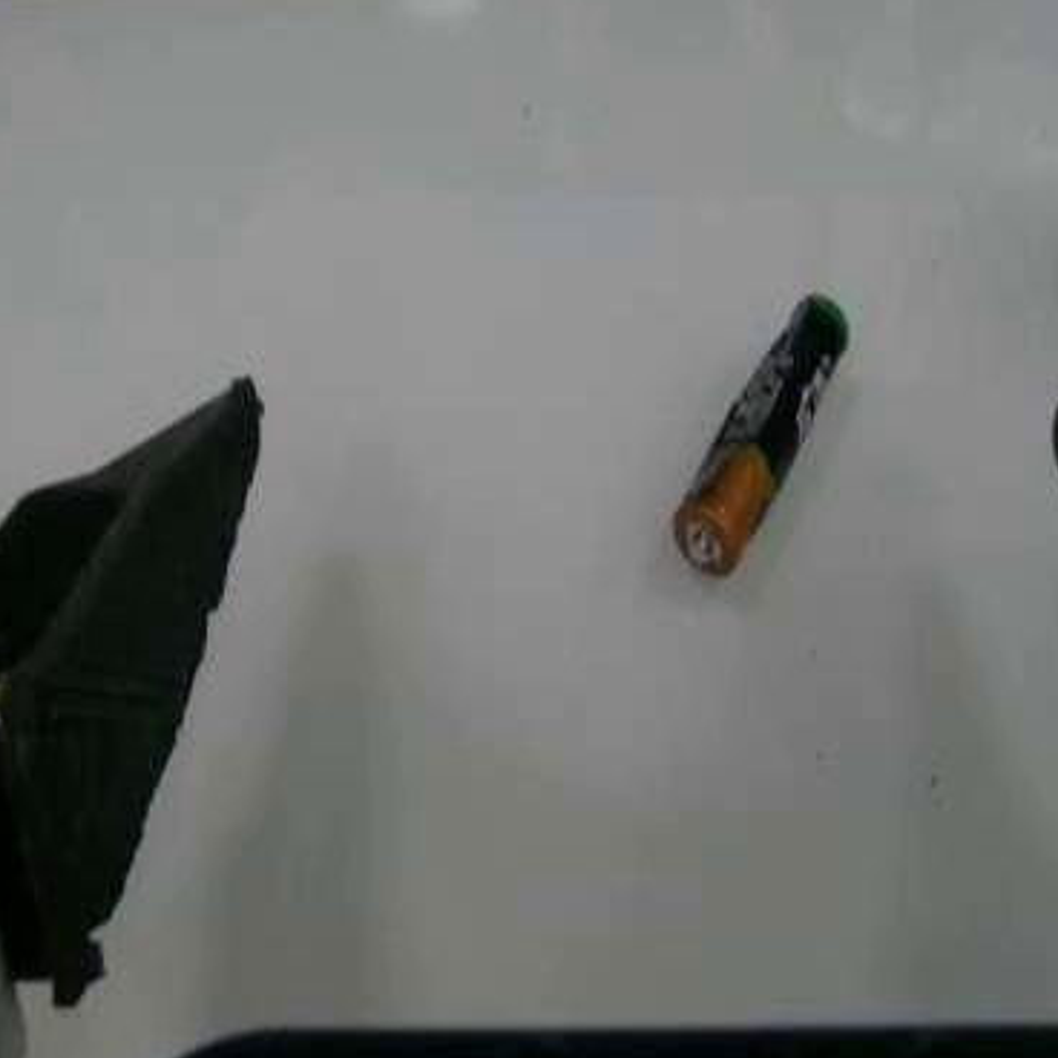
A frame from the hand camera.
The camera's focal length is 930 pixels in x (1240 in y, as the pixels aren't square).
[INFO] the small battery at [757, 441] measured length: 42 mm
